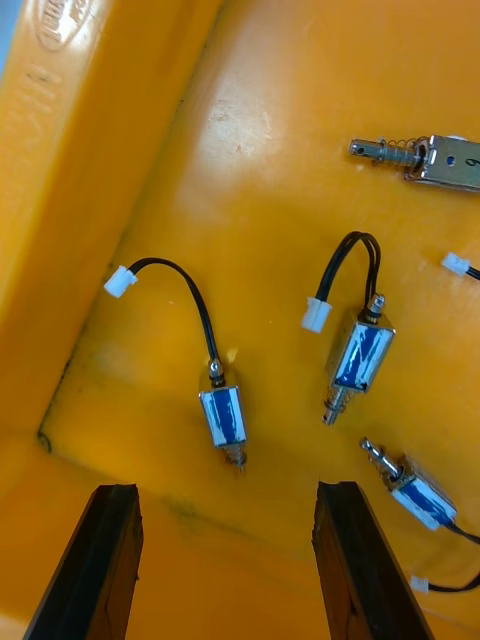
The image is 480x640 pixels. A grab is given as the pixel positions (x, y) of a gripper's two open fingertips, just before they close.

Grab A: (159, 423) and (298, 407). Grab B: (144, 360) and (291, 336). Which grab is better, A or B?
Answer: A

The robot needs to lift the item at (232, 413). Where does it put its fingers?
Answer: [[186, 423], [273, 403]]

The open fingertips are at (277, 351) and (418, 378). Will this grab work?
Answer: Yes

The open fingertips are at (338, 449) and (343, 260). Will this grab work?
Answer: No

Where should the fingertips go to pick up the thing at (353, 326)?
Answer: [[304, 344], [392, 374]]

